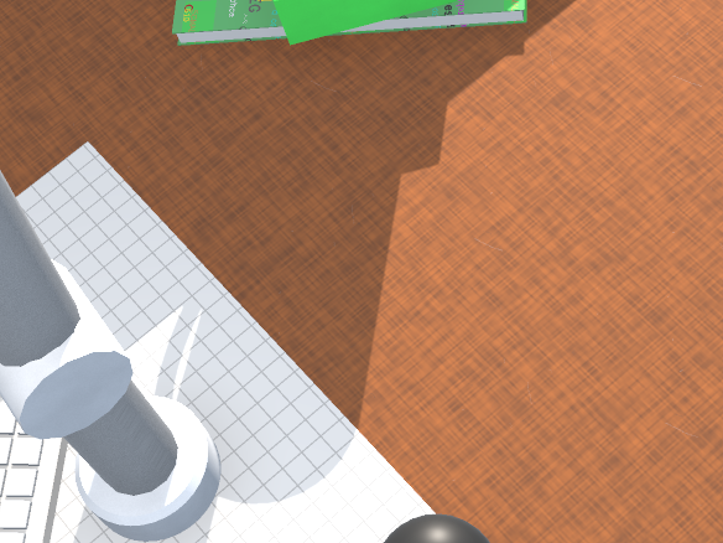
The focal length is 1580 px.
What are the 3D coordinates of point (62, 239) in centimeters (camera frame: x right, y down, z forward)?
(-18.8, -2.0, 100.4)

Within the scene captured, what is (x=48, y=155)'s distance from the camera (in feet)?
3.41

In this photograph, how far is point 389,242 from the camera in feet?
3.15

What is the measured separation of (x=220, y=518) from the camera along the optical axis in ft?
2.94

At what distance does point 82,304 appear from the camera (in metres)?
0.75

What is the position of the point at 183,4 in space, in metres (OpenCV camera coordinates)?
(-0.118, -0.178, 1.059)

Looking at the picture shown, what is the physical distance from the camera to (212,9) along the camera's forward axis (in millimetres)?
1053

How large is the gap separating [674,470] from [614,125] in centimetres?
22.7

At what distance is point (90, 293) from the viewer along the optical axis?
98.1 centimetres

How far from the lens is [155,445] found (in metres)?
0.85

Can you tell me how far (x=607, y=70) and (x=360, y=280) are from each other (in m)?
0.21

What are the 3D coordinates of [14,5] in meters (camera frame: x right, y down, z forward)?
(-0.240, -0.184, 1.106)

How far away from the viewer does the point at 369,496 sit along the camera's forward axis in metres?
0.88

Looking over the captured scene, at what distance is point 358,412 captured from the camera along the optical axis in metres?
0.91
